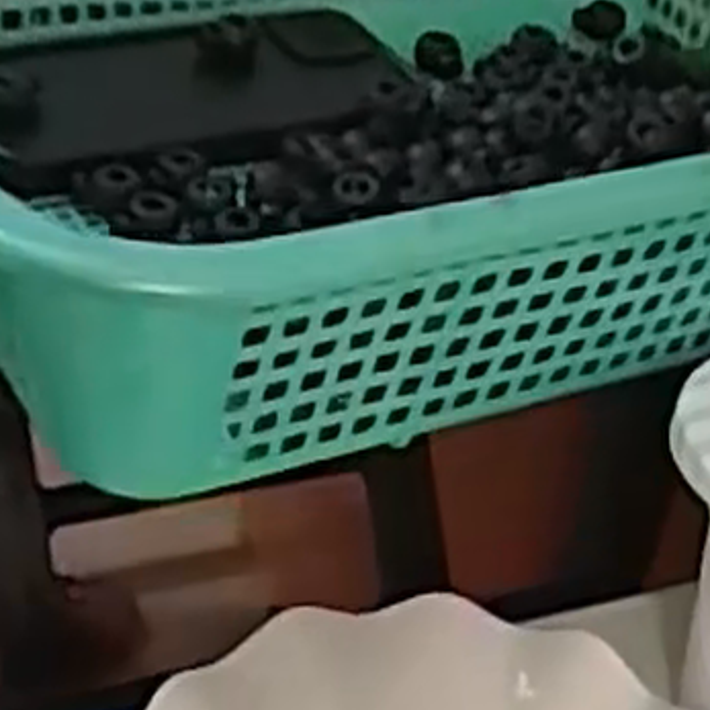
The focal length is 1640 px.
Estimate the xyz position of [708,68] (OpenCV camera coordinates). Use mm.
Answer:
(142, -115, 657)

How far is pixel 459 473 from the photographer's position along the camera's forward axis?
2.543 ft

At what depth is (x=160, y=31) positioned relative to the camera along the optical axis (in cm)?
62.8

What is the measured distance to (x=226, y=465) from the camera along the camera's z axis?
16.84 inches

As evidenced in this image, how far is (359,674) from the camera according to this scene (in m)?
0.51

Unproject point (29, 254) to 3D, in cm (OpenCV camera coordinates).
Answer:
(-6.8, -2.1, 34.5)

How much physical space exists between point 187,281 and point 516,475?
1.466 feet

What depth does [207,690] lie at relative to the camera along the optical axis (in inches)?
19.40

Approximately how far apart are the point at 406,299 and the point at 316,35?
0.814 ft

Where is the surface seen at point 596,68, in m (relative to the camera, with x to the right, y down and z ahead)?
(0.094, -0.112, 0.640)

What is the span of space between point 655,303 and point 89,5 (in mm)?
269

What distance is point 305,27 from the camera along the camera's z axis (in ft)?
2.08

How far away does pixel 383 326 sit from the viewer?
0.41 m

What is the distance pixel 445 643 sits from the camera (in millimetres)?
514

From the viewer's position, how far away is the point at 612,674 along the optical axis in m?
0.51

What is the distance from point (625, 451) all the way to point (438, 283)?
384mm
